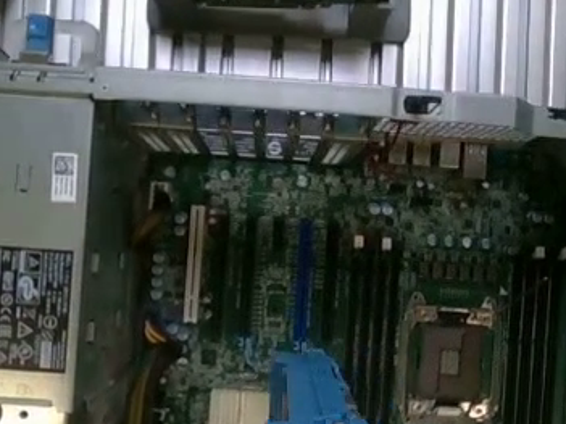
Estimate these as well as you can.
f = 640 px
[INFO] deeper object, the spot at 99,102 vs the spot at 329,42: The spot at 329,42
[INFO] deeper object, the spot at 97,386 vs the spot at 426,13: The spot at 426,13
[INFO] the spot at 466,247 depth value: 18.9 inches
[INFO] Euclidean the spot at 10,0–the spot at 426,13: 13.0 inches
